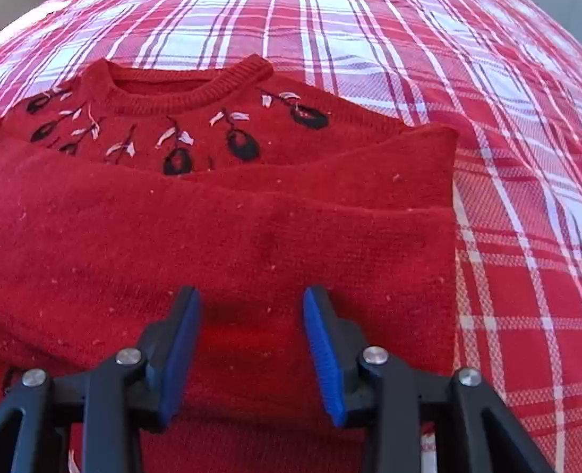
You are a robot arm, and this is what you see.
Would the spot at pixel (233, 340) be farther from the viewpoint than the spot at pixel (170, 67)?
a. No b. Yes
Answer: a. No
Would the spot at pixel (64, 397) be farther from the viewpoint than the plaid bedspread located at (524, 169)?
a. No b. Yes
Answer: a. No
Would the red knitted sweater located at (180, 232) be farther from the viewpoint than the spot at pixel (317, 64)?
a. Yes b. No
Answer: b. No
Would the spot at pixel (341, 214) be farther from the viewpoint than the spot at pixel (160, 111)?
a. Yes b. No
Answer: b. No
